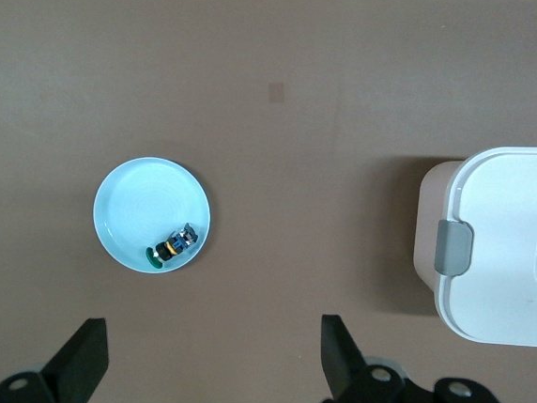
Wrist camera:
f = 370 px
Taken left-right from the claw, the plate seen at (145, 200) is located 14.0 cm left.
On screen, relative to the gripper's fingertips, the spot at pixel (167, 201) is higher.
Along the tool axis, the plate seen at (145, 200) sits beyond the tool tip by 41.7 cm.
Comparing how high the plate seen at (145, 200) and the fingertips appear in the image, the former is higher.
